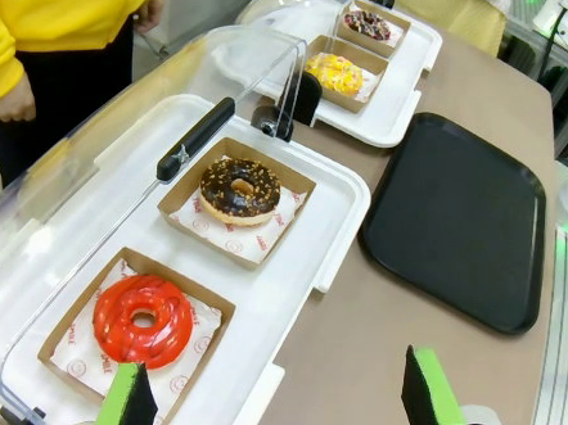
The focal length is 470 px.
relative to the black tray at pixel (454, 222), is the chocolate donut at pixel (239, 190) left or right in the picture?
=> Left
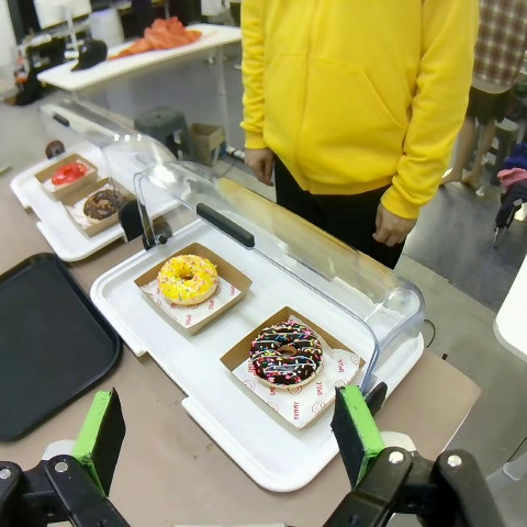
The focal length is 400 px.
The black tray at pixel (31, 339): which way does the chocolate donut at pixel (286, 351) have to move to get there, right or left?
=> Left
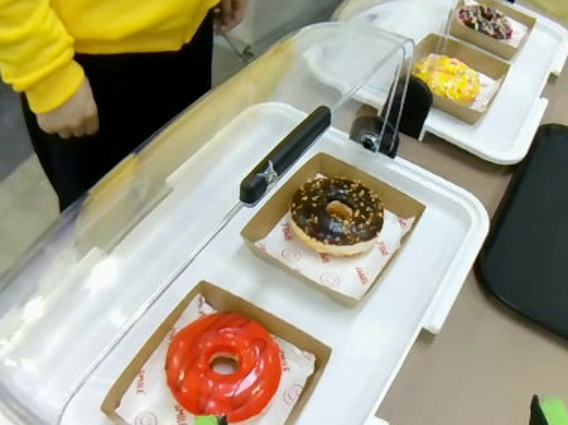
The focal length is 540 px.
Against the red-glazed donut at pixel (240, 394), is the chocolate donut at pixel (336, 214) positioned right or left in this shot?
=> Right
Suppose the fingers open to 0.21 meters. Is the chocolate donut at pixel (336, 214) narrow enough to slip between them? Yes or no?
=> Yes
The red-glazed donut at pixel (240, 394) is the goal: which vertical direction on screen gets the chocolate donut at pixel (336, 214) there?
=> Down
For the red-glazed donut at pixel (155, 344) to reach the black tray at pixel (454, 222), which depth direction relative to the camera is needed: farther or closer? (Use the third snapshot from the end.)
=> Farther
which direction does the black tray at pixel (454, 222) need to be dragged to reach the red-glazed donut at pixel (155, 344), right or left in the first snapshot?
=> Left
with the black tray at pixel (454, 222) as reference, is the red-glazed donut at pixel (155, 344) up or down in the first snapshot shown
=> Down
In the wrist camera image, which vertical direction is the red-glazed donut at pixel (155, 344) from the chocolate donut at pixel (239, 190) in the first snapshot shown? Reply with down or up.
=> Down
